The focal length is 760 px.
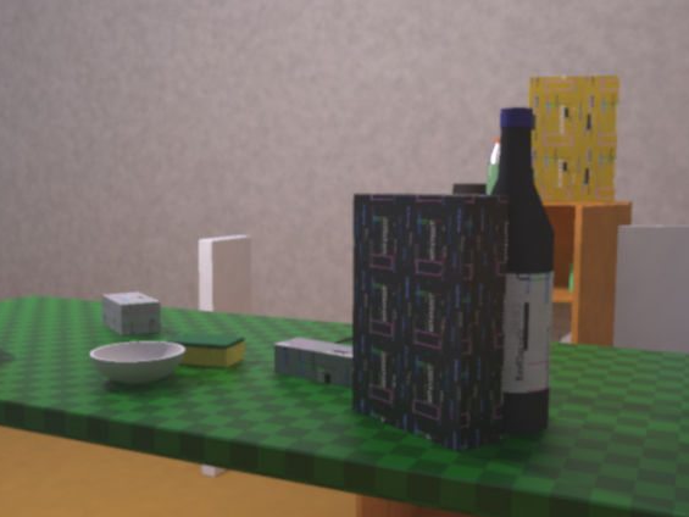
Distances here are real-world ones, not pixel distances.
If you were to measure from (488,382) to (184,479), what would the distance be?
7.256ft

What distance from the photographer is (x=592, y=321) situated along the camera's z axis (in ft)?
5.603

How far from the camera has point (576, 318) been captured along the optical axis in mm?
1647

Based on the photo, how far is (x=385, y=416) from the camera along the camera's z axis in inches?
28.93

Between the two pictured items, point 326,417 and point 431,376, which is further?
point 326,417

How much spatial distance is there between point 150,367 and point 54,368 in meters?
0.172

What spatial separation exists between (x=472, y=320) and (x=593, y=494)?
168 mm

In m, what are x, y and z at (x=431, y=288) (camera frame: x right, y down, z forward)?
(0.077, 0.026, 0.674)

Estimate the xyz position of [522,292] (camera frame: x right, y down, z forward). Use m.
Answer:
(0.162, 0.031, 0.693)

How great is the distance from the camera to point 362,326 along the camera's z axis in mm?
756

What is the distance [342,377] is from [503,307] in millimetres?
258

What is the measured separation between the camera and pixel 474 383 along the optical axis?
66.1 cm

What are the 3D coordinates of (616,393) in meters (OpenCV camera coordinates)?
(0.303, 0.150, 0.848)

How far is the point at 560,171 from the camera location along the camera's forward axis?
1969 mm

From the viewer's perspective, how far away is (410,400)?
705mm

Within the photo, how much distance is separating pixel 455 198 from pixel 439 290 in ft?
0.272

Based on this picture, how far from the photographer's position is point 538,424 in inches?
28.02

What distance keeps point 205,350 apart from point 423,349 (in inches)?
14.50

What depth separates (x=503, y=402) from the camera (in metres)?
0.705

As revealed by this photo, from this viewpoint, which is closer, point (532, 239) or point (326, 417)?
point (532, 239)
